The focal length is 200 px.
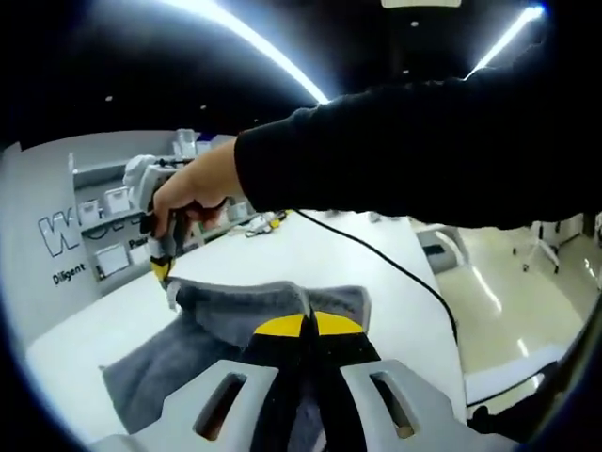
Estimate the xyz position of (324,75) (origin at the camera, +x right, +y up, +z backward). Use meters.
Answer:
(0.379, 2.749, -2.927)

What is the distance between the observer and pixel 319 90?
120.11 inches

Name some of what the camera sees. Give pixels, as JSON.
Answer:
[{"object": "grey towel", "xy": [236, 325]}]

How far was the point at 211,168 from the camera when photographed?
182mm

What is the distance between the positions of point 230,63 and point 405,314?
3068 millimetres

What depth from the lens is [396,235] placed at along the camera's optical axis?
1.605 ft

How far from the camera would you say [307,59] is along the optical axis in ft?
7.660

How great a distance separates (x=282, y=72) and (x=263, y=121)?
1.694 m

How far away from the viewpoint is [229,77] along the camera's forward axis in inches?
86.84

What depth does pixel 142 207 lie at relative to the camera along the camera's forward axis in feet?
0.687

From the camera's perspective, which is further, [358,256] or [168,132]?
[168,132]

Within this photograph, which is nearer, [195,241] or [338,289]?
[338,289]

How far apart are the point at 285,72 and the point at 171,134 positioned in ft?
7.301

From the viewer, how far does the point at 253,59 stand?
6.655 feet

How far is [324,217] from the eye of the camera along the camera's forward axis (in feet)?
3.311

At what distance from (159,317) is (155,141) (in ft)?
10.791

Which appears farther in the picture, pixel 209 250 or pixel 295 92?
pixel 295 92

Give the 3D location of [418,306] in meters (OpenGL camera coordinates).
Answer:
(0.150, -0.107, -0.217)
